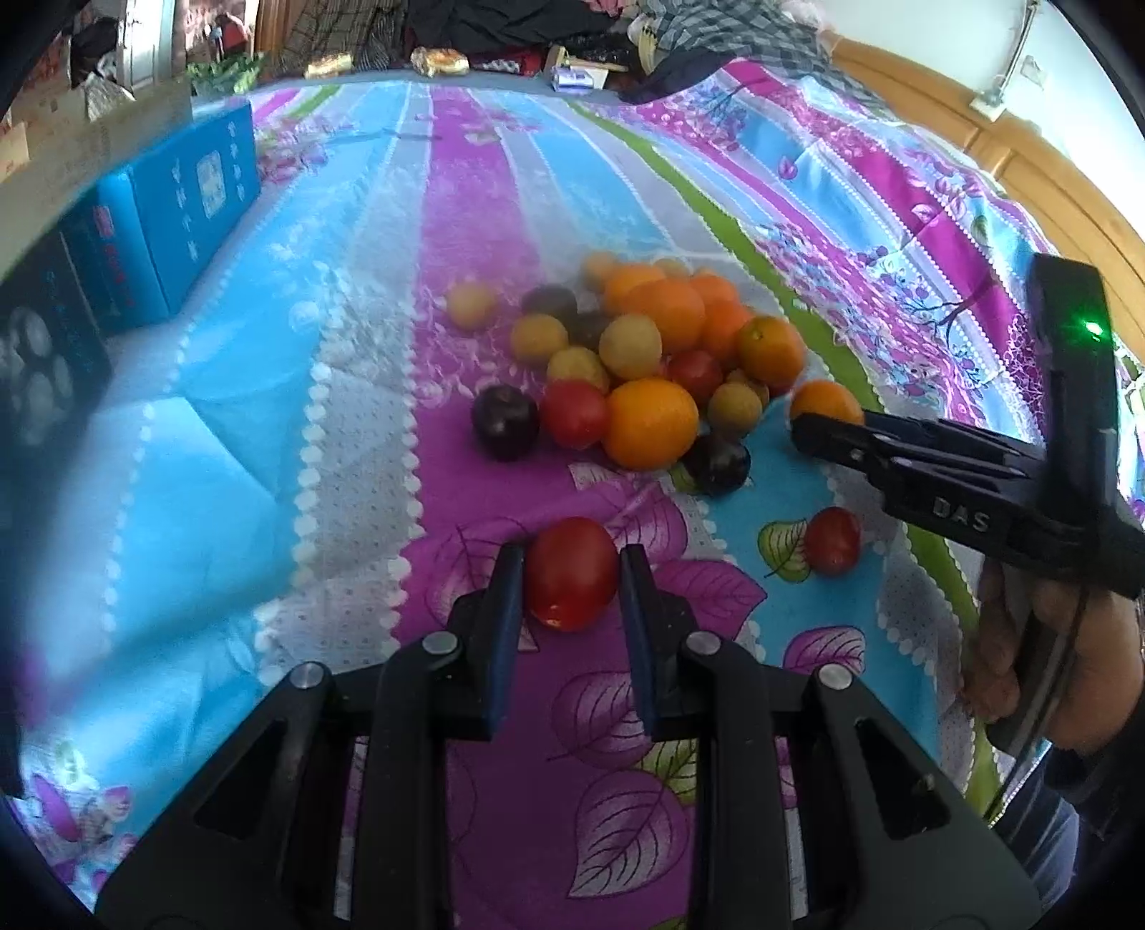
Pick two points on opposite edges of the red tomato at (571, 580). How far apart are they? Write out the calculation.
Actual size ≈ 3.2 cm
Endpoints: (571, 517), (571, 632)
Size in the image = 632 - 517 = 115 px
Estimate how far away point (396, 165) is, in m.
0.288
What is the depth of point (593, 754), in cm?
10.1
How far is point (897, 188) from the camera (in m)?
0.419
